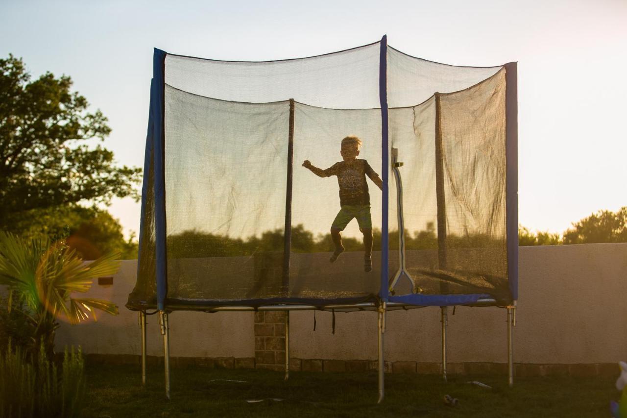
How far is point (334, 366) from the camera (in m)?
7.617
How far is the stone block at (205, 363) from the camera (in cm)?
832.8
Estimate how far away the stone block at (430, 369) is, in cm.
725.0
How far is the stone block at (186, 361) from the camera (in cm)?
843.8
